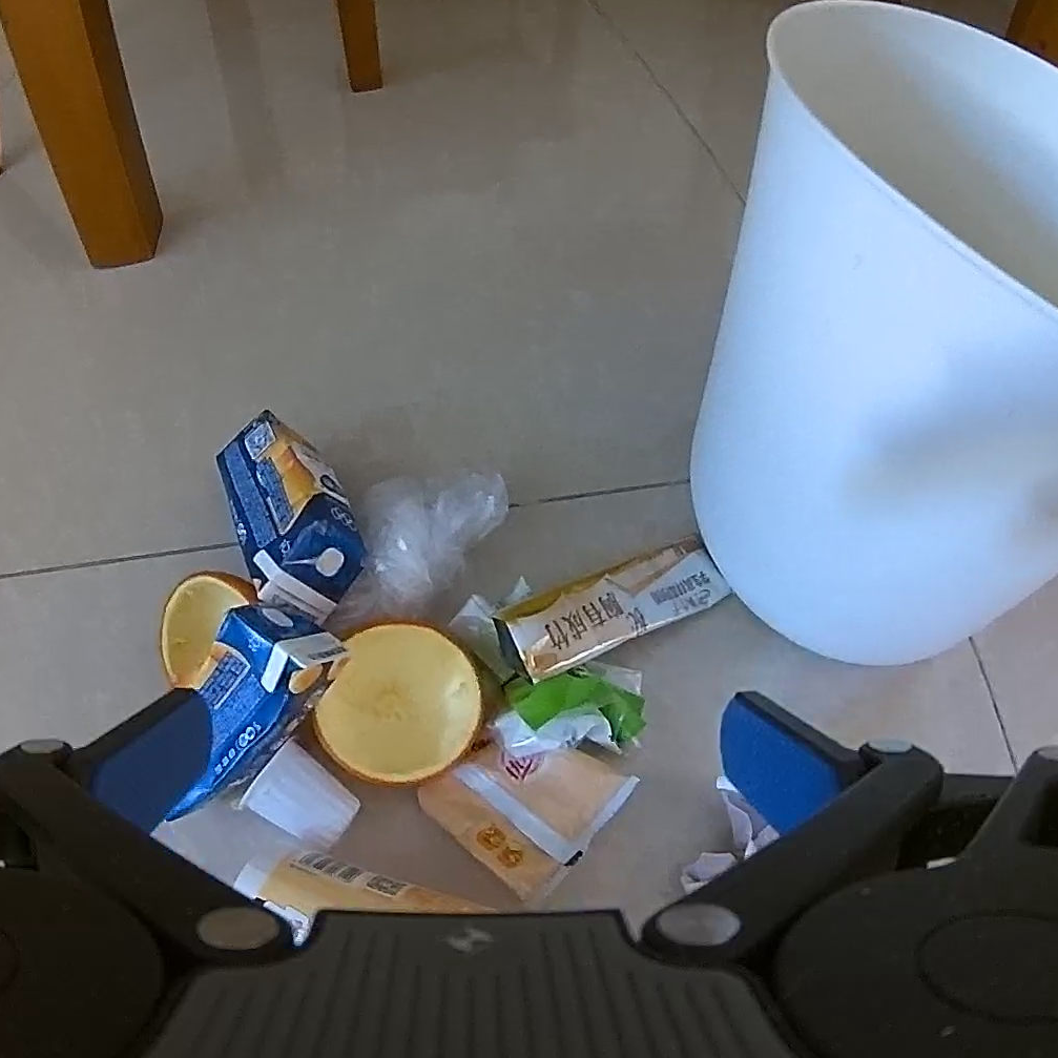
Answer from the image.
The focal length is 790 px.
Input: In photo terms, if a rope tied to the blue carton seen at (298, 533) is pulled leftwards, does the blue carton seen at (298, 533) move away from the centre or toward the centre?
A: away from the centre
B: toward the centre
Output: A
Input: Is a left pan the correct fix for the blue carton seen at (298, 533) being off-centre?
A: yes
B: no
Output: A
